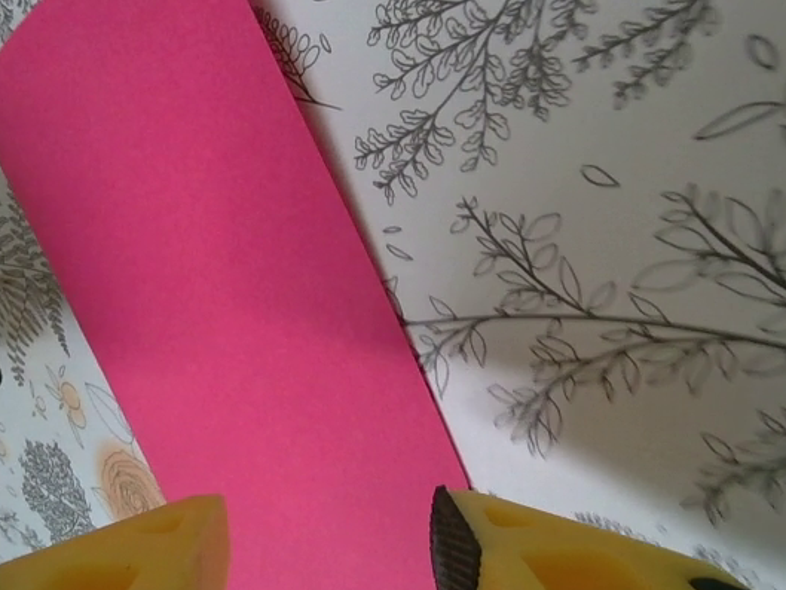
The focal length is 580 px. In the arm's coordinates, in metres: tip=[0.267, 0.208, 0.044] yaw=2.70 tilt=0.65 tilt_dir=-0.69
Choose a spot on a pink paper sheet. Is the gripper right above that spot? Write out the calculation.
Pink paper sheet: pixel (141, 122)
Spot straight below the gripper: (425, 433)
Gap right in the image ≈ -0.075 m
Gap up in the image ≈ 0.062 m
Image right, in the arm's axes = (cos(yaw), sin(yaw)) = (cos(2.70), sin(2.70)) = (-0.904, 0.427)
Image up, in the arm's axes = (-sin(yaw), cos(yaw)) = (-0.427, -0.904)
Move = gap right × image right + gap up × image up = -0.075 × (-0.904, 0.427) + 0.062 × (-0.427, -0.904) = (0.041, -0.088) m
Target = tip + move = (0.267, 0.208) + (0.041, -0.088) = (0.308, 0.120) m
Distance to move = √(0.041² + (-0.088)²) = 0.097 m
Lined up (within 0.02 m)? 0.097 ≥ 0.02, so no
